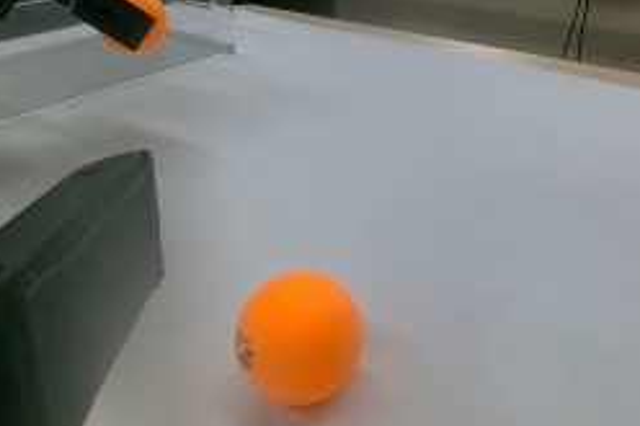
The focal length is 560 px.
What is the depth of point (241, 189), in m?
0.303
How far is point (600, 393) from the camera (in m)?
0.182
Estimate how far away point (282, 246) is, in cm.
25.6
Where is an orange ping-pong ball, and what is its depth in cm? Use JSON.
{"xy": [298, 329], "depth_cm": 16.1}
